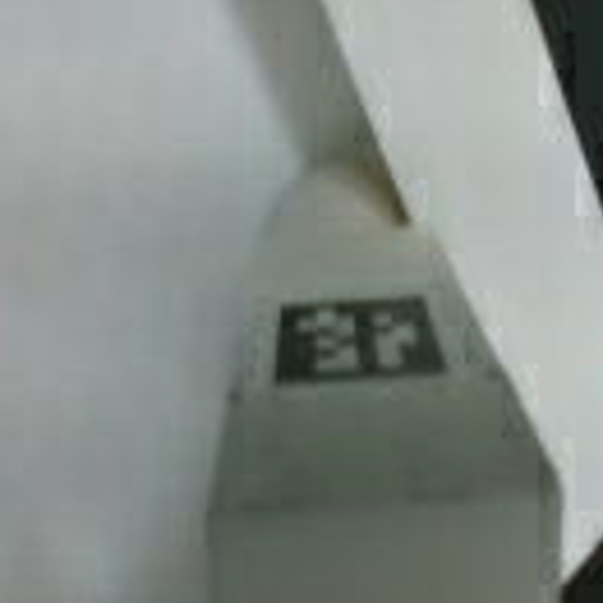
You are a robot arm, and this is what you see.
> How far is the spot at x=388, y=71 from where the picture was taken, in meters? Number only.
0.120
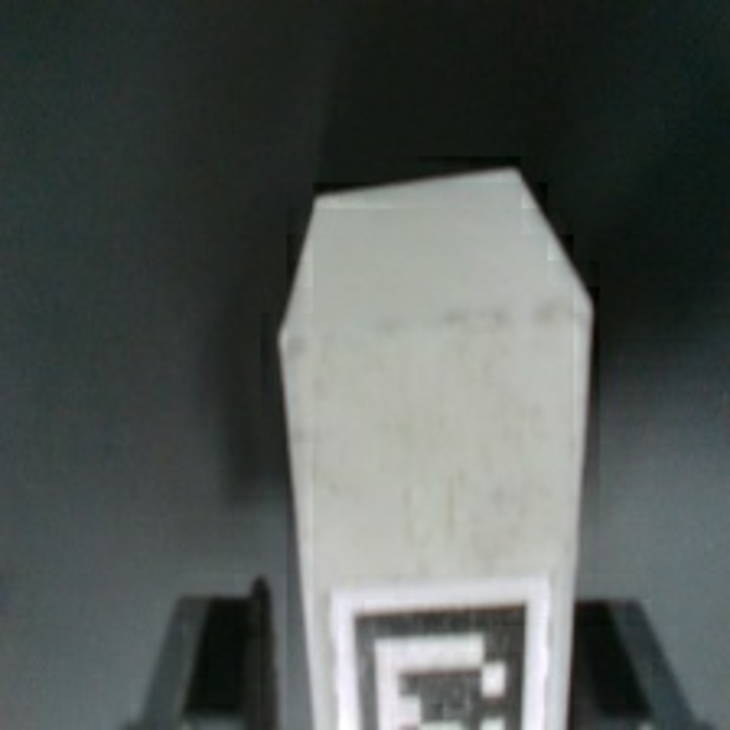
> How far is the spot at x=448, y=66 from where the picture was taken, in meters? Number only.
0.075
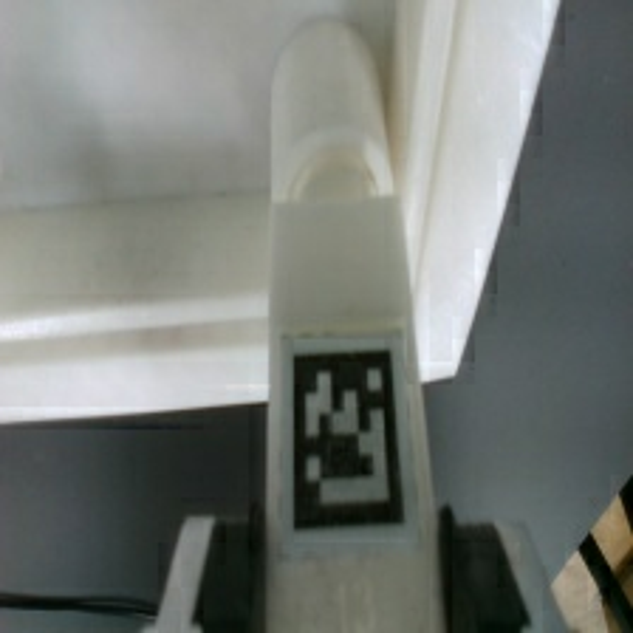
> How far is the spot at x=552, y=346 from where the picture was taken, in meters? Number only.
0.210
